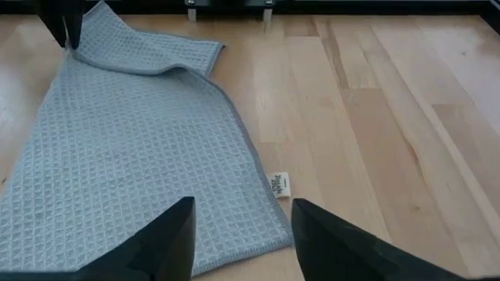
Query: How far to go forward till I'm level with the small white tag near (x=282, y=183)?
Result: Looks like 14.6 centimeters.
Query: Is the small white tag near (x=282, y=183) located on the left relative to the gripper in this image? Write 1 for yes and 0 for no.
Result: 0
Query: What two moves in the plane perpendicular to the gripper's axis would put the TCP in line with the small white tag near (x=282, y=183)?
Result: The gripper should go 5.0 centimeters to the right and 5.1 centimeters down.
